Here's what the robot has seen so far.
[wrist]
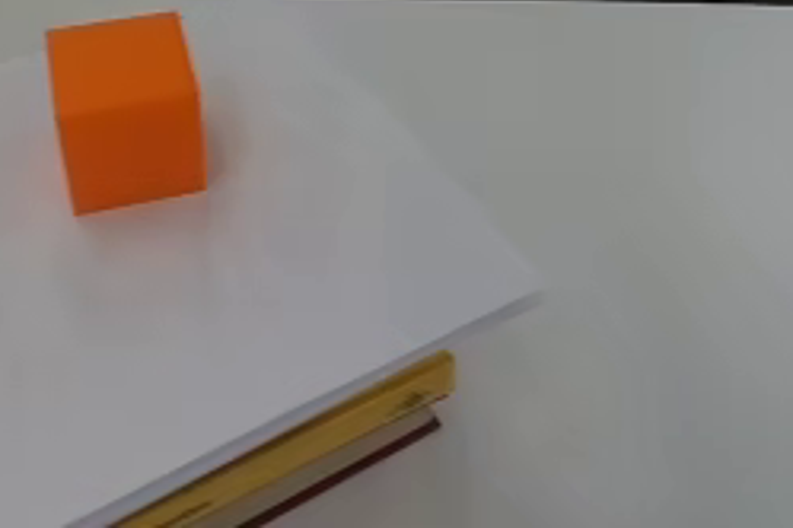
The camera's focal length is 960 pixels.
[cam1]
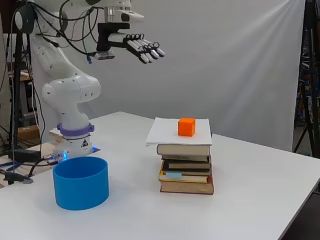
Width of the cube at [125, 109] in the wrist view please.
About 5 cm.
